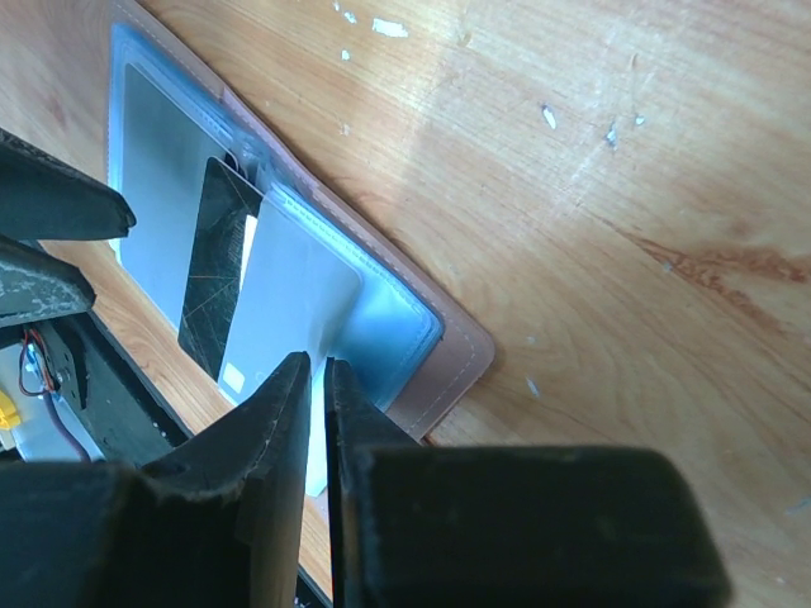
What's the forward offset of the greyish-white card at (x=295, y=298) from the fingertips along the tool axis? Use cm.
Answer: 1.5 cm.
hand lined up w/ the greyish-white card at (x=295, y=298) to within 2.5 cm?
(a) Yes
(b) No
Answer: a
